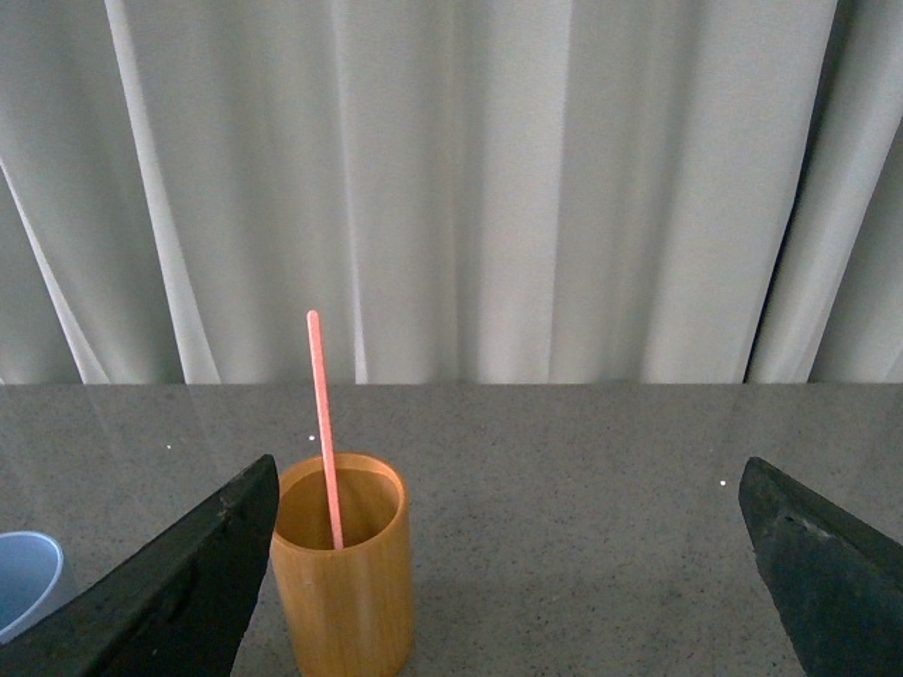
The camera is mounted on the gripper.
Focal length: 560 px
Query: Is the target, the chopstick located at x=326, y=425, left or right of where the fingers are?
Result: left
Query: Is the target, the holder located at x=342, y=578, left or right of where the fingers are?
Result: left
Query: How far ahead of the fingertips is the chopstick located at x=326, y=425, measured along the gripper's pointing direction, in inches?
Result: about 7.7 in
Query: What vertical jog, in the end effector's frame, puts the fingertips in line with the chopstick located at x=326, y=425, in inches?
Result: 5.6 in down
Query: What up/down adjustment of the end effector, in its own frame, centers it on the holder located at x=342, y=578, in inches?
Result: 7.2 in down
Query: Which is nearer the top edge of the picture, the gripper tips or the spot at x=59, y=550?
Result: the gripper tips
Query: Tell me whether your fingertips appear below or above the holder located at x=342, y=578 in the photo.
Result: above
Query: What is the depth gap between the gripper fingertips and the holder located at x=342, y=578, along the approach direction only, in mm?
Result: about 117 mm
